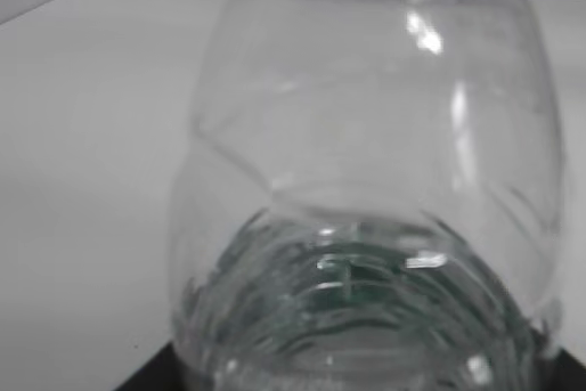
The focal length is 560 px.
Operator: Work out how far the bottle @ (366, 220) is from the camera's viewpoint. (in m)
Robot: 0.275 m
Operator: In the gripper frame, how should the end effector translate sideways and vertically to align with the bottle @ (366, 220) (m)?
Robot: Right 0.007 m, down 0.039 m
